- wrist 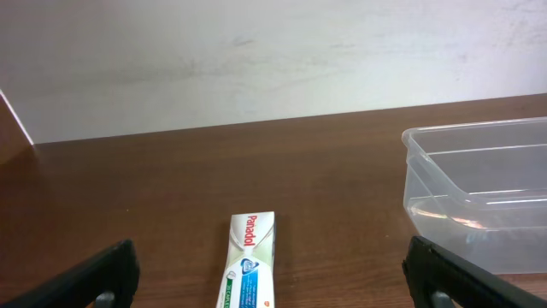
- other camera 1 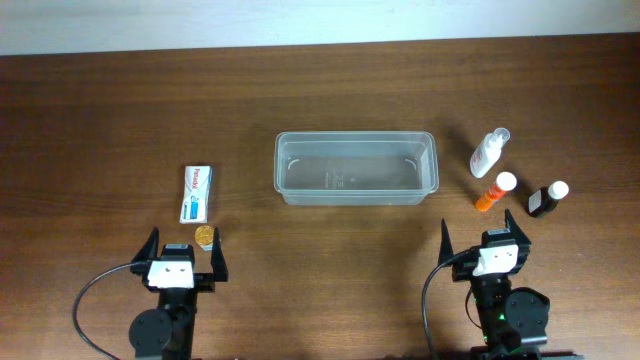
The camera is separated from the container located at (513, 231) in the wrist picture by 225mm.
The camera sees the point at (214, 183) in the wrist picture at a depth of 435mm.
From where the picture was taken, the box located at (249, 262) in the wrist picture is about 259mm away.
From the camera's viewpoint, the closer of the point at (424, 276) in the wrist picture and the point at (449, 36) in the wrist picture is the point at (424, 276) in the wrist picture.
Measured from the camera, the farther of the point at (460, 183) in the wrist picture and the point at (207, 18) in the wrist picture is the point at (207, 18) in the wrist picture.
